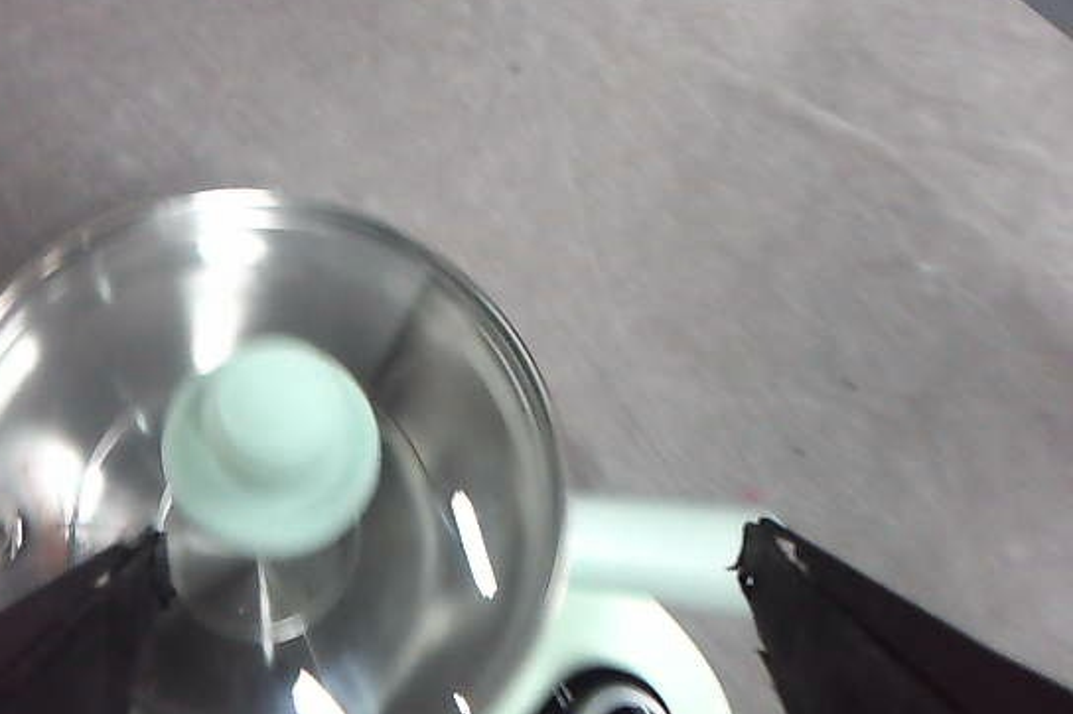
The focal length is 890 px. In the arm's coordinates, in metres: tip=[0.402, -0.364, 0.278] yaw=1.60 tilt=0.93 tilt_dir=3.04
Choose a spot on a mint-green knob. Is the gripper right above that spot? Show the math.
Mint-green knob: at (269, 438)
Spot straight below the gripper: (382, 705)
Error right in the image ≈ -0.032 m
Error up in the image ≈ 0.042 m
Image right, in the arm's axes = (cos(yaw), sin(yaw)) = (cos(1.60), sin(1.60)) = (-0.029, 1.000)
Image up, in the arm's axes = (-sin(yaw), cos(yaw)) = (-1.000, -0.029)
Move = error right · image right + error up · image up = -0.032 · (-0.029, 1.000) + 0.042 · (-1.000, -0.029) = (-0.041, -0.033) m
New position = tip + move = (0.402, -0.364) + (-0.041, -0.033) = (0.361, -0.397) m
Length of the move = √((-0.041)² + (-0.033)²) = 0.053 m
Lined up (within 0.02 m)? 0.053 ≥ 0.02, so no
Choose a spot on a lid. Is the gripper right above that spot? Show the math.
Lid: at (251, 373)
Spot straight below the gripper: (382, 705)
Error right in the image ≈ -0.036 m
Error up in the image ≈ 0.055 m
Image right, in the arm's axes = (cos(yaw), sin(yaw)) = (cos(1.60), sin(1.60)) = (-0.029, 1.000)
Image up, in the arm's axes = (-sin(yaw), cos(yaw)) = (-1.000, -0.029)
Move = error right · image right + error up · image up = -0.036 · (-0.029, 1.000) + 0.055 · (-1.000, -0.029) = (-0.054, -0.038) m
New position = tip + move = (0.402, -0.364) + (-0.054, -0.038) = (0.348, -0.402) m
Length of the move = √((-0.054)² + (-0.038)²) = 0.066 m
Lined up (within 0.02 m)? 0.066 ≥ 0.02, so no
